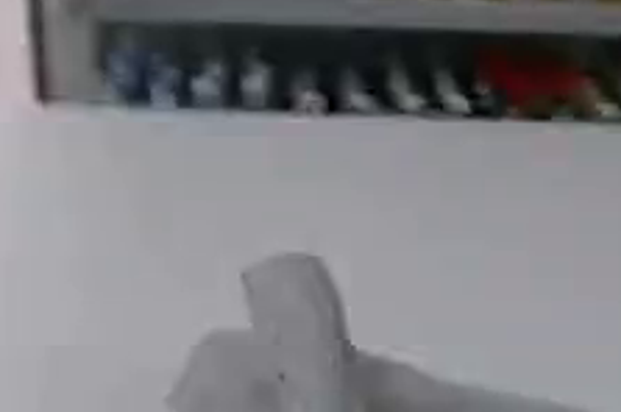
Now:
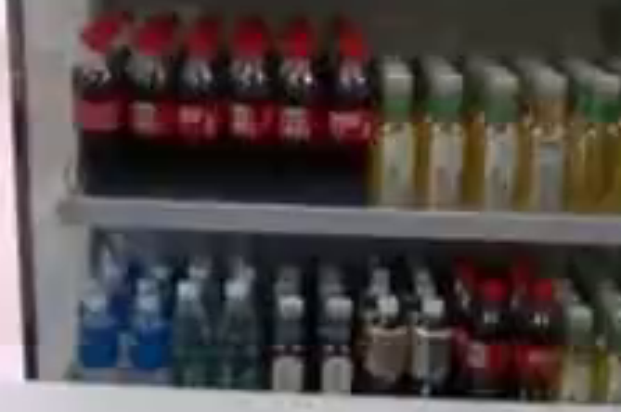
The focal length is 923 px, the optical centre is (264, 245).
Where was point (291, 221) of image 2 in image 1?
[311, 12]
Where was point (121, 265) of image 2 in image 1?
[130, 66]
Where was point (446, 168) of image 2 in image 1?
out of view
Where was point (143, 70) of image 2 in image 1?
out of view
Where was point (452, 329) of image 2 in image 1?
hidden
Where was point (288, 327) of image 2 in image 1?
hidden
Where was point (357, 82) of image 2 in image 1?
out of view
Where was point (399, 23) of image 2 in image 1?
out of view
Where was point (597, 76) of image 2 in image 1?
out of view
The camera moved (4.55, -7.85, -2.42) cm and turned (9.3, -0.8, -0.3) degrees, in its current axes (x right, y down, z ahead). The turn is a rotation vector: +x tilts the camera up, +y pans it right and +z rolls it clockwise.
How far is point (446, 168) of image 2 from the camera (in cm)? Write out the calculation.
Same point in image 1: out of view, so can't triangulate
Depth ≈ 131.7 cm
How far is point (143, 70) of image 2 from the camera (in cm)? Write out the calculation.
Same point in image 1: out of view, so can't triangulate
Depth ≈ 130.2 cm
